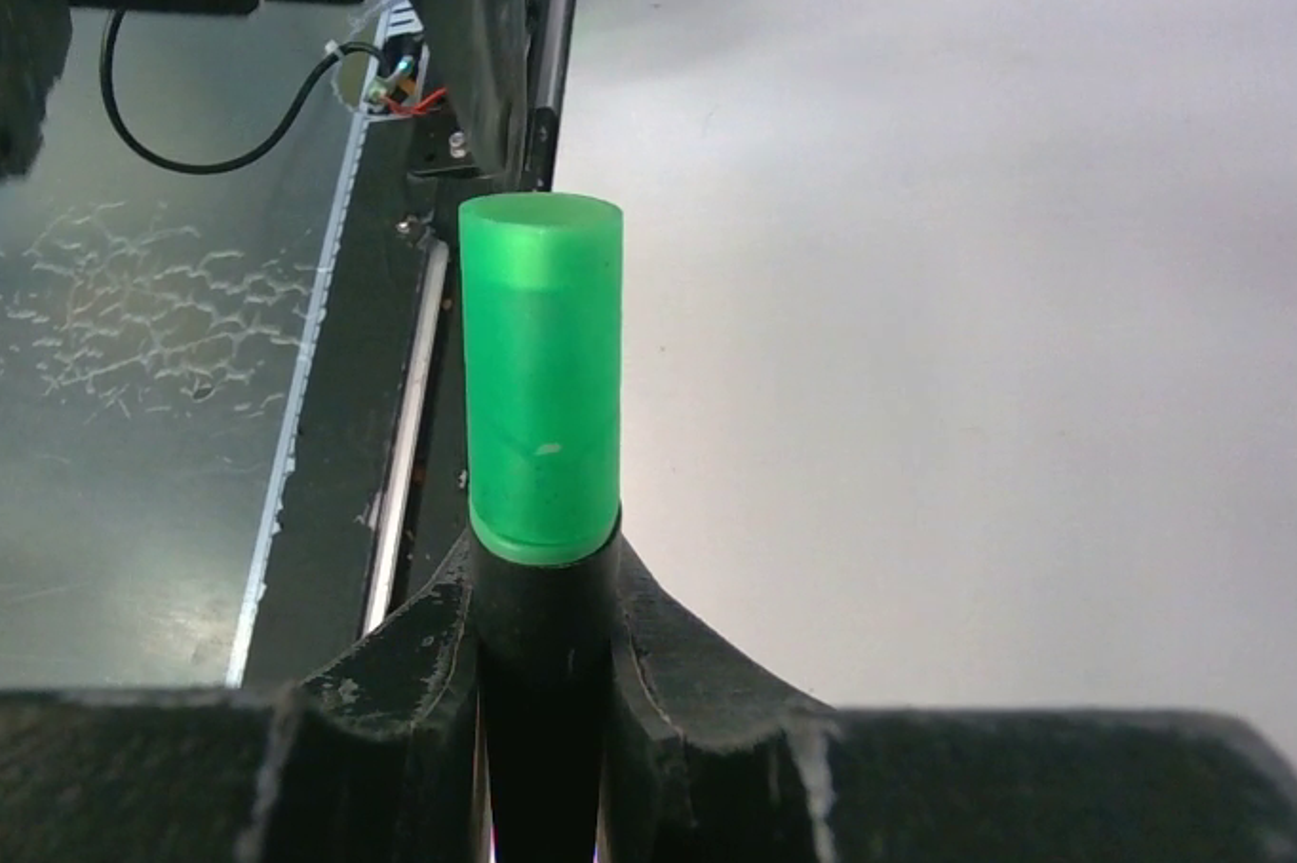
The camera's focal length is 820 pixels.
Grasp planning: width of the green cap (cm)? ~1.5 centimetres
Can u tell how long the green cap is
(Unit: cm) ~3.7 centimetres
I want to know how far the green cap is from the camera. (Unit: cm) ~7.1 centimetres
